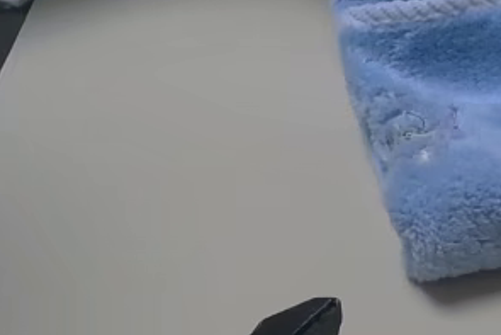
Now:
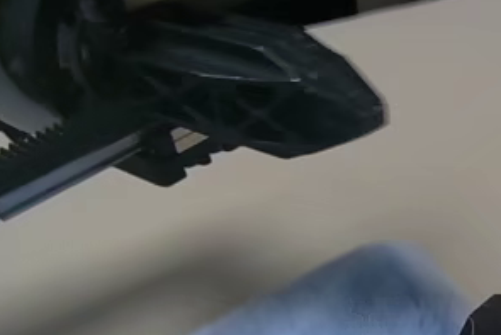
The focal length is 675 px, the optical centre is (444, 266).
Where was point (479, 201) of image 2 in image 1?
out of view
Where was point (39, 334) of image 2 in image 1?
out of view
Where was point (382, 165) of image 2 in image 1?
out of view
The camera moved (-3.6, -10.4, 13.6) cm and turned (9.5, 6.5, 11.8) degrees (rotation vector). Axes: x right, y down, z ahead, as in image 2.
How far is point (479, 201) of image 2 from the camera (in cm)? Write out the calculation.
Match in image 1: out of view, so can't triangulate
Estimated depth ≈ 33.3 cm
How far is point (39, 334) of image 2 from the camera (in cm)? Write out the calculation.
Match in image 1: out of view, so can't triangulate
Estimated depth ≈ 26.7 cm
